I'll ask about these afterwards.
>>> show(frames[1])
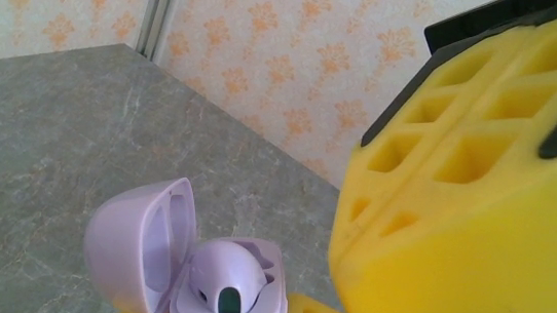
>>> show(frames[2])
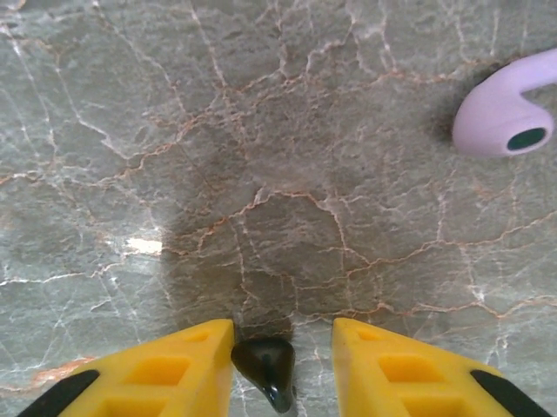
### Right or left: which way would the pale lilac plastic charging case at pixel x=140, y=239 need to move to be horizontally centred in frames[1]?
right

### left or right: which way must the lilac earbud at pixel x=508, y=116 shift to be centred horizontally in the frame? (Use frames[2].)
left

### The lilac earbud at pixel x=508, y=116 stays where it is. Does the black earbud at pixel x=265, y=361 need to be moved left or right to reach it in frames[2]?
right

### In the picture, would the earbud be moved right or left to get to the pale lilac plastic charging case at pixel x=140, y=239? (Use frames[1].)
left

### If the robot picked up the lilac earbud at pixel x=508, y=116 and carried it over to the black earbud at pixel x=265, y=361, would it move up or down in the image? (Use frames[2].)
down

